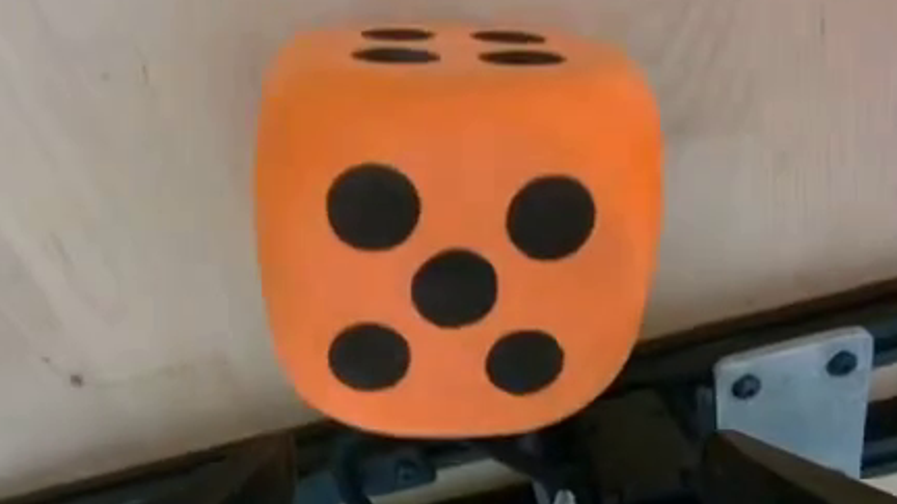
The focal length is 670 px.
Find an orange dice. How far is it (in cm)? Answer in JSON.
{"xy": [461, 144], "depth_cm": 11.6}
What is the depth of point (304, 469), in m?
0.234
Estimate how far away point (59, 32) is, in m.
0.174
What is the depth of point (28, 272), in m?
0.212
